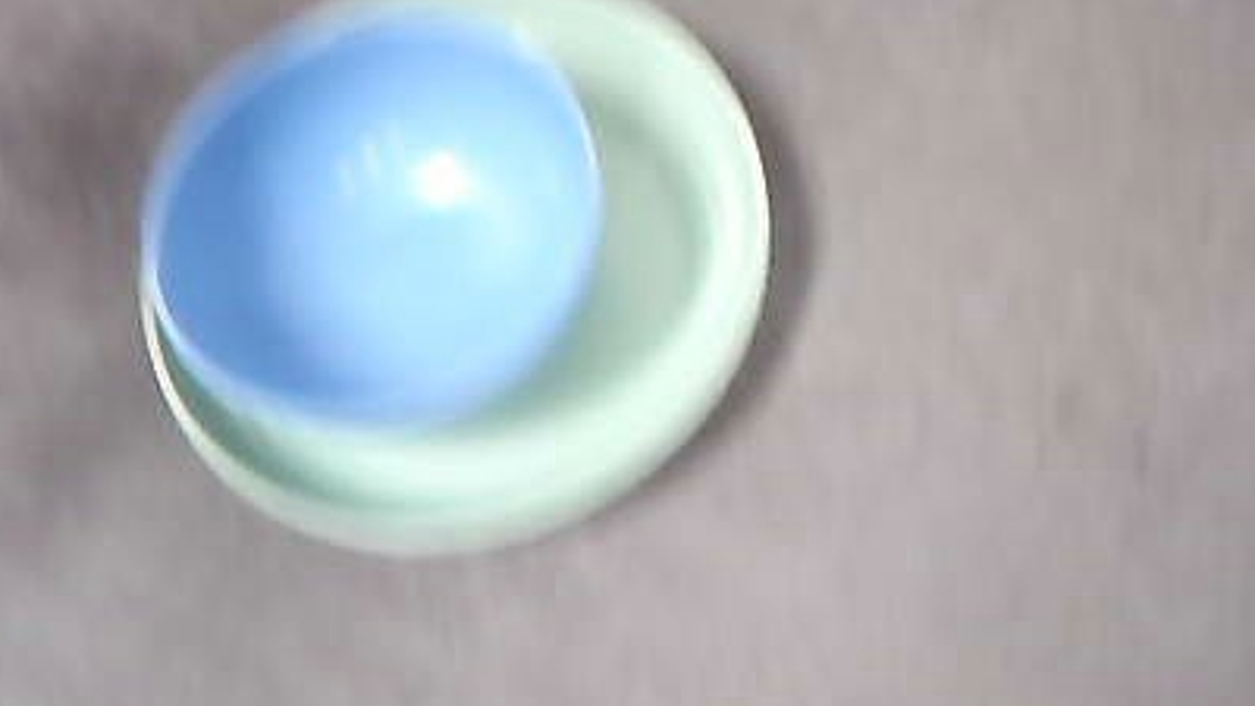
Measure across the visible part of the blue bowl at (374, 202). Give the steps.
Physical span ≈ 13.5 cm
Opposite edges: (145, 216), (600, 216)
Span in pixels = 600 - 145 = 455 px
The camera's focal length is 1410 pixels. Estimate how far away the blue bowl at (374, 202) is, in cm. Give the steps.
Distance = focal length * physical span / span in pixels = 1410 * 13.5 / 455 = 41.8 cm
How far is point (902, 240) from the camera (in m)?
0.45
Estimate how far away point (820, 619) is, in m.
0.41
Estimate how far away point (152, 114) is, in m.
0.50
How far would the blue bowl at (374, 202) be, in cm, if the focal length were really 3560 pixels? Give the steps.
Distance = focal length * physical span / span in pixels = 3560 * 13.5 / 455 = 105.6 cm
